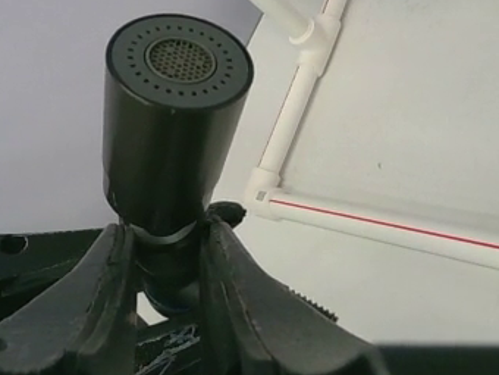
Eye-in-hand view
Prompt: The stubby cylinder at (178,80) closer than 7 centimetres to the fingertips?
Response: yes

